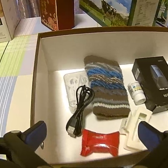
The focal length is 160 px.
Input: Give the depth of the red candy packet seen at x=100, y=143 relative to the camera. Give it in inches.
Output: 10.7 in.
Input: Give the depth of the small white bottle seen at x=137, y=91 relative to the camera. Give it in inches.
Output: 13.1 in.
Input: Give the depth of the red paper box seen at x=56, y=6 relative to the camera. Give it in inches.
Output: 15.7 in.
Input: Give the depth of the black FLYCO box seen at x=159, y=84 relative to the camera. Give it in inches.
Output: 12.6 in.
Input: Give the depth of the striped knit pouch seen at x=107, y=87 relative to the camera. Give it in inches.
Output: 12.7 in.
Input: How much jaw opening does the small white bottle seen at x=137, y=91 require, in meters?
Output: 0.028 m.
